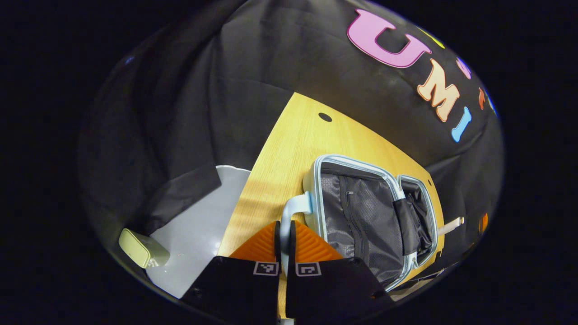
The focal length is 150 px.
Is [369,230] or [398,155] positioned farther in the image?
[398,155]

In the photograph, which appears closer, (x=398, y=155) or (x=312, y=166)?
(x=312, y=166)

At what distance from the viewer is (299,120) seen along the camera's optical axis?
390 millimetres

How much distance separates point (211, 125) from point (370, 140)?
72.0 centimetres

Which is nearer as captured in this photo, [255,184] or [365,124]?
[255,184]

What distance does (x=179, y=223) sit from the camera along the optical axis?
24.80 inches

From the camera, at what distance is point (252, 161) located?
91.6cm

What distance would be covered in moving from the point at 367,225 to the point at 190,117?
0.69 metres

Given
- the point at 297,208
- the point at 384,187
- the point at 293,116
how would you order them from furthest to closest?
the point at 293,116 > the point at 384,187 > the point at 297,208

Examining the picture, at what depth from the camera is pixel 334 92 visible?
19.17 inches

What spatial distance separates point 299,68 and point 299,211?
54.0 cm

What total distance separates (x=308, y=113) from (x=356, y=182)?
30.4cm

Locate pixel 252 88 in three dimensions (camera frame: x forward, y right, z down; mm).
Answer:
(498, -147, -356)

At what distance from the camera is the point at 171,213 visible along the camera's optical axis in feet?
1.98

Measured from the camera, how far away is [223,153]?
0.82m

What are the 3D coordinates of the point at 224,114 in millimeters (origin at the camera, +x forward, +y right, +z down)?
(586, -297, -271)

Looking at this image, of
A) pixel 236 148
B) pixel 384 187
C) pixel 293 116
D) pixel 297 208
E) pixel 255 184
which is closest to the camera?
pixel 297 208

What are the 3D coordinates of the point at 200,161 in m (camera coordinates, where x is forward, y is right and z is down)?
(0.653, -0.458, -0.026)

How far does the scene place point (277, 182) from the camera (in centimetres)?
23.4

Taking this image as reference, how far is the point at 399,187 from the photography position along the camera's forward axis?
25.4 centimetres

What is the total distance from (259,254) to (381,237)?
0.22m

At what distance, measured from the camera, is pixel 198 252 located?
0.58 m

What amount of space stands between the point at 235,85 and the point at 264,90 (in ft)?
0.41
